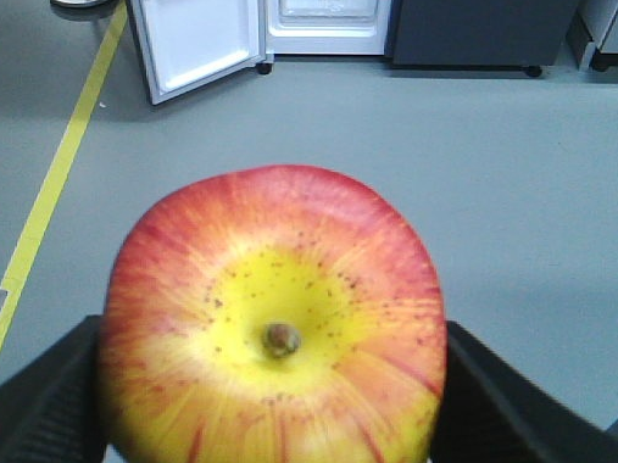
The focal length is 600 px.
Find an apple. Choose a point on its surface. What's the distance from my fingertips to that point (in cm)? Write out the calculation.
Where the fingertips would meet: pixel (273, 361), depth ~ 12.0 cm
Apple: pixel (271, 371), depth ~ 10.1 cm
Ahead = object depth - fingertip depth = 10.1 - 12.0 = -1.9 cm
Right of the fingertips ~ 0.0 cm
Down from the fingertips ~ -0.3 cm
Straight-line distance = sqrt(ahead**2 + right**2 + down**2) = sqrt((-1.9)**2 + 0.0**2 + (-0.3)**2) = 1.9 cm
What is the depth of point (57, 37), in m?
2.022
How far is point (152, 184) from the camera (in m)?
1.556
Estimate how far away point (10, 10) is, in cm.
214.2
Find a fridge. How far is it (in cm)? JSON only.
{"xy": [217, 5], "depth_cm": 159.7}
